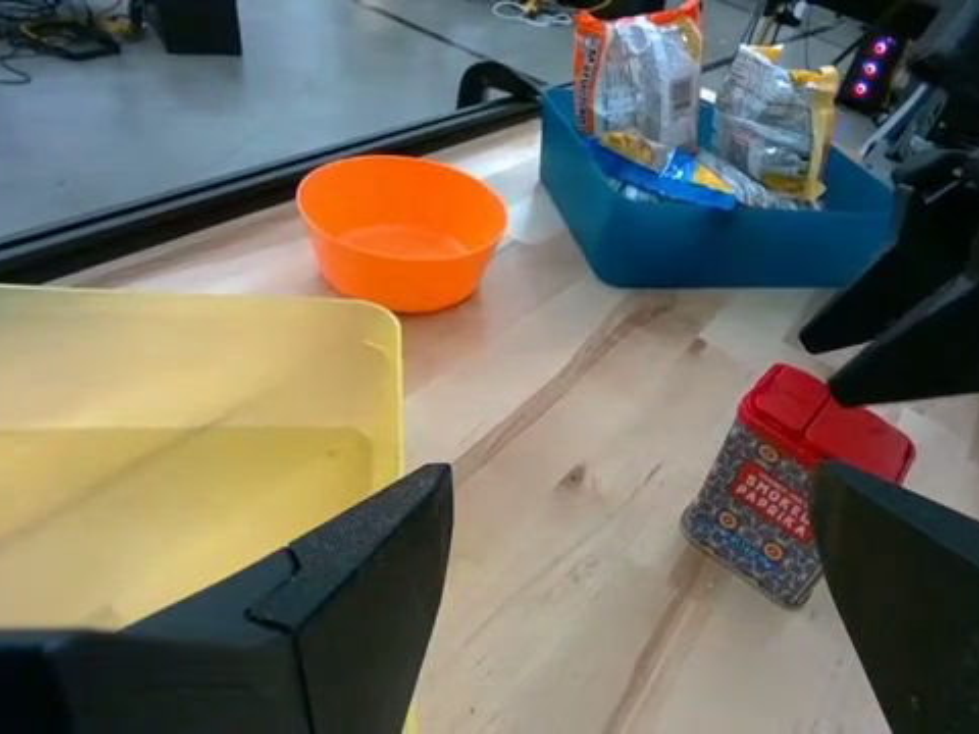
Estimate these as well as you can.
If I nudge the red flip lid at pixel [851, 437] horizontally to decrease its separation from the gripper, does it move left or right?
left
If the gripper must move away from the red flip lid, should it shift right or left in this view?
left
